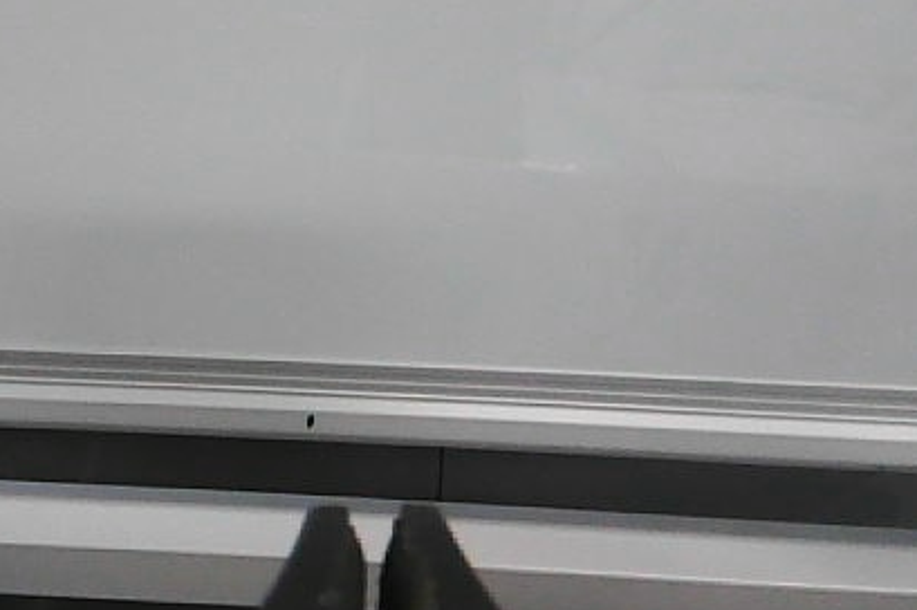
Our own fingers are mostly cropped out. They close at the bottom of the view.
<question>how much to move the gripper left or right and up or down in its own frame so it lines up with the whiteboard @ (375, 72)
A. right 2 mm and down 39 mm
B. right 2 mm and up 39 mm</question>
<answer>B.</answer>
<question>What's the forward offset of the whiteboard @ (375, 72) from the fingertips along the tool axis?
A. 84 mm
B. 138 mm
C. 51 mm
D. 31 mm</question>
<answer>A.</answer>
